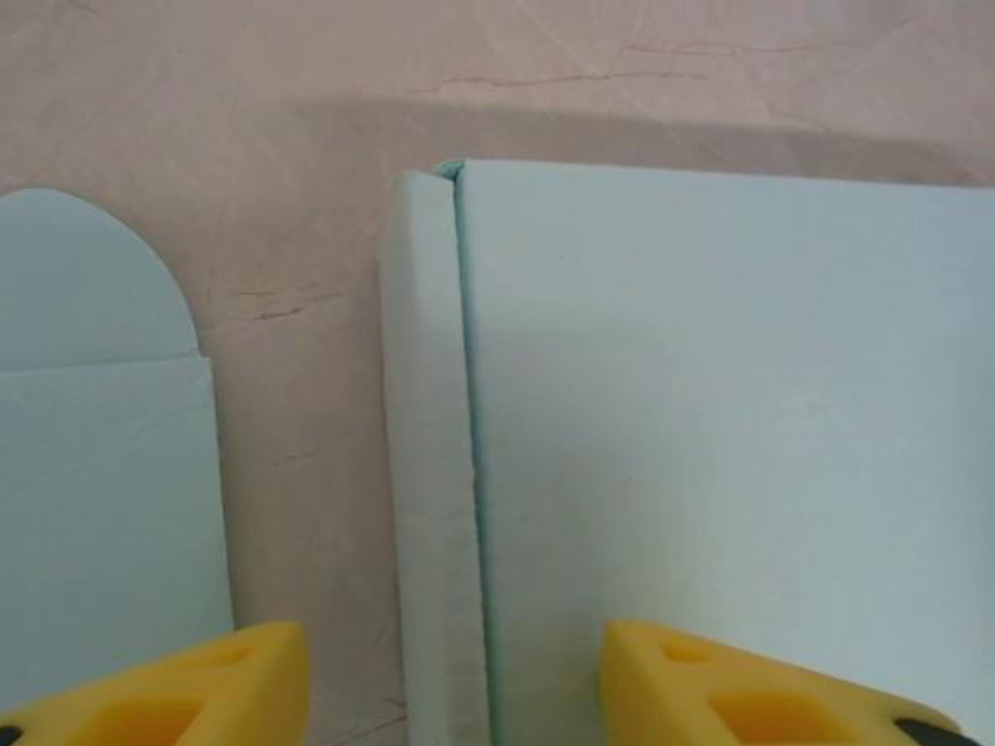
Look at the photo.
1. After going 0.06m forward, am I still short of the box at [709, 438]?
nope
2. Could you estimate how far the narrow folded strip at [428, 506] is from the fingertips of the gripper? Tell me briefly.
The Euclidean distance from the gripper fingertips to the narrow folded strip at [428, 506] is 0.021m.
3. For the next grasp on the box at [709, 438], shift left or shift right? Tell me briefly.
In this image, the box at [709, 438] sits on the gripper's right.
